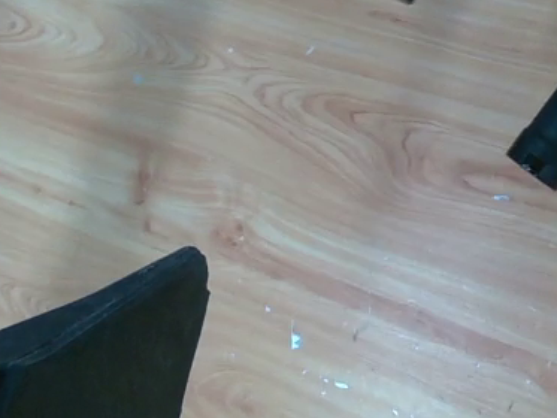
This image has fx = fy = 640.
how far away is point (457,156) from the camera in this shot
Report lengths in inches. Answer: 14.8 inches or so.
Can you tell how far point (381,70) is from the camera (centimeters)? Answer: It's about 40.7 centimeters away.
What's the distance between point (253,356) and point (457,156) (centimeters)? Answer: About 18.8 centimeters.
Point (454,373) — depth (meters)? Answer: Roughly 0.367 meters.
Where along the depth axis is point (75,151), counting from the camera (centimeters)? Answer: That's 53.6 centimeters.
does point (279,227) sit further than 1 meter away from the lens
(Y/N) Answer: N
